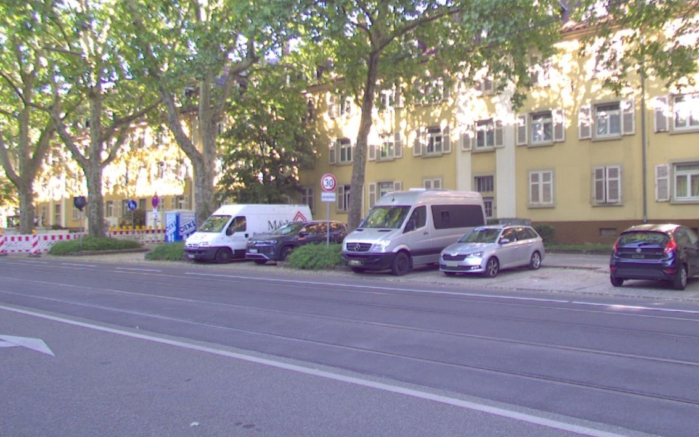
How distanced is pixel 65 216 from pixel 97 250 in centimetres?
3525

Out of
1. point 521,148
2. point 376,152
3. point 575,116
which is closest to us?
point 575,116

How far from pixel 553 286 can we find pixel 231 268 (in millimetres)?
13061

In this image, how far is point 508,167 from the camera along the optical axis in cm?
3047

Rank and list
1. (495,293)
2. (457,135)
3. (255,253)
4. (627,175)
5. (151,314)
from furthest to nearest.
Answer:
1. (457,135)
2. (627,175)
3. (255,253)
4. (495,293)
5. (151,314)

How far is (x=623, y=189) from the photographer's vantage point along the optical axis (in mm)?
26429

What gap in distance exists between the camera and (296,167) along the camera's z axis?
38.3 metres

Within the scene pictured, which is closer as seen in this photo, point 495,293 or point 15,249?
point 495,293

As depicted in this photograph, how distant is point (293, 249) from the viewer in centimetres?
2234

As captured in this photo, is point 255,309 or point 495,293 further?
point 495,293

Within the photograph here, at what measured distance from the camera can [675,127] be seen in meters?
25.0

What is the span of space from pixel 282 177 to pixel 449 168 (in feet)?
46.1

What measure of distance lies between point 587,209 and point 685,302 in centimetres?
1694

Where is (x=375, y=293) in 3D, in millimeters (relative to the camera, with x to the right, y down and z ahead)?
(581, 1542, 13146)

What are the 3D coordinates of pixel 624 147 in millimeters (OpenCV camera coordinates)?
(12365, -3131, 26446)

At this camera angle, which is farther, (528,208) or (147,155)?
(147,155)

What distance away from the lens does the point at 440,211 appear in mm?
19734

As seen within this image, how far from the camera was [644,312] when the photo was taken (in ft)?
30.8

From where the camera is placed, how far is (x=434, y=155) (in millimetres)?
34131

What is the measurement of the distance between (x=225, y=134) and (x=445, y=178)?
50.7 feet

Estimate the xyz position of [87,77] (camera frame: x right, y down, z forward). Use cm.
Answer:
(-1299, -692, 3244)

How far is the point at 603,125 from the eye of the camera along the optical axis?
90.1 ft

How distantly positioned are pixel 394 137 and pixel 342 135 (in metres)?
4.43
